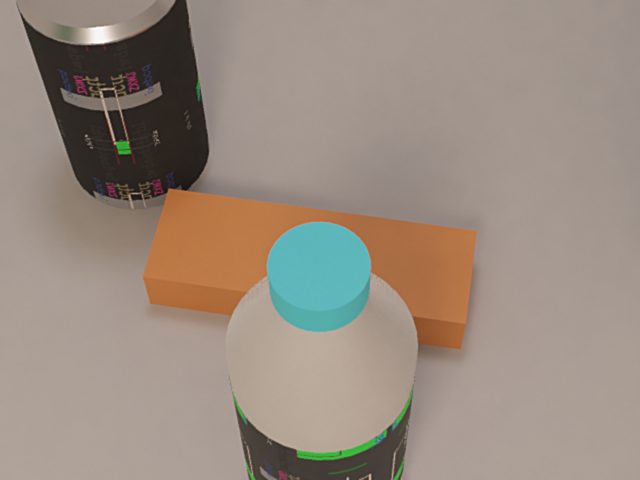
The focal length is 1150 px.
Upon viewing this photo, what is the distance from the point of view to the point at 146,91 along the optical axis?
0.47 metres

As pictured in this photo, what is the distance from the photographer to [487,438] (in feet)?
1.56

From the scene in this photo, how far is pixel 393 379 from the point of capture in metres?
0.36

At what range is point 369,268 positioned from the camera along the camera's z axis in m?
0.33

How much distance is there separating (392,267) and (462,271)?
3.0 centimetres

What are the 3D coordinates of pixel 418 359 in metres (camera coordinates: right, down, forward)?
(0.042, 0.051, 0.496)

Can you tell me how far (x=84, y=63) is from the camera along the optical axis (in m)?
0.45

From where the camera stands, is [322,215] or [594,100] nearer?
[322,215]

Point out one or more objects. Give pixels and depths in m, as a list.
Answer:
- bottle (322, 363): 0.346 m

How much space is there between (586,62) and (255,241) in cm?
20.3

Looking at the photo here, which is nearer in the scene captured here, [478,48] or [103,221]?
[103,221]

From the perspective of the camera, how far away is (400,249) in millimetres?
498

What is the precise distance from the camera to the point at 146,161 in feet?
1.66

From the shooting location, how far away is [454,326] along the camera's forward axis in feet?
1.58

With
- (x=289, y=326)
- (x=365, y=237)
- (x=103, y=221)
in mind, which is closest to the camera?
(x=289, y=326)

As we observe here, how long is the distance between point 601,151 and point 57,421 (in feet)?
0.92

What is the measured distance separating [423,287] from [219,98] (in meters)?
0.16

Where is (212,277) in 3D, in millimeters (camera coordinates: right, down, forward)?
(-46, 16, 492)
